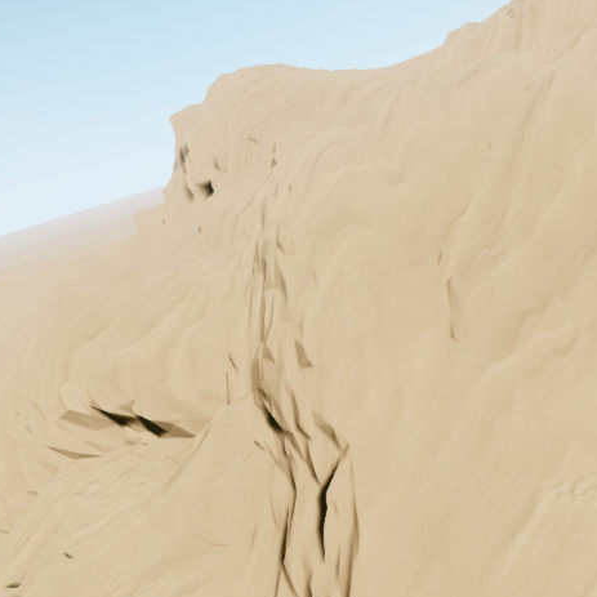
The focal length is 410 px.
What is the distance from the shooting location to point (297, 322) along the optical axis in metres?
9.90

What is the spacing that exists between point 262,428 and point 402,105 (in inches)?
415

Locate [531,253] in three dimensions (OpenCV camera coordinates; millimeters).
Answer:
(5910, -1155, 10896)

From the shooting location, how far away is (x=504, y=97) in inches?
524

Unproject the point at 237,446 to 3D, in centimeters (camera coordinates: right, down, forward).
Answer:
(-186, 447, 1239)

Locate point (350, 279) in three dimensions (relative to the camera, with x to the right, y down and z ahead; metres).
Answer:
(1.15, -0.44, 9.49)

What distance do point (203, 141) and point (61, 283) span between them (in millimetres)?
10934

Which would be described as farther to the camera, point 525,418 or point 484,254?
point 484,254

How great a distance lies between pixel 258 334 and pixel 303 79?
15.1m

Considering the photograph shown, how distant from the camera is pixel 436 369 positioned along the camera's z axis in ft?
31.9

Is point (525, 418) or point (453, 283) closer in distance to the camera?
point (525, 418)

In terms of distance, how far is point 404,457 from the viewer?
8.66 meters

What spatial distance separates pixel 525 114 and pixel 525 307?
638cm

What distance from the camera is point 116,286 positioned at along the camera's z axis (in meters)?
16.0

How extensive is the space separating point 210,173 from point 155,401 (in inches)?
493

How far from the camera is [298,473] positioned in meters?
10.8

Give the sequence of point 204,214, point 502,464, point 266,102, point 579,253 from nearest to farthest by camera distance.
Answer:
point 502,464, point 579,253, point 204,214, point 266,102

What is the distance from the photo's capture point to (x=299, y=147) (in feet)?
40.6

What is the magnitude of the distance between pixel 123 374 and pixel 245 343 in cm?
417

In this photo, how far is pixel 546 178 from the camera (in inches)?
463

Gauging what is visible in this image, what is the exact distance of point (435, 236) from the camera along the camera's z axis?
11798 millimetres

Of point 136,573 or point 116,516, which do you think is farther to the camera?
point 116,516

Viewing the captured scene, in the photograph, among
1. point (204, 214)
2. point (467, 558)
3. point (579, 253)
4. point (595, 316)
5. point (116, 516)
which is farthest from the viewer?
point (204, 214)
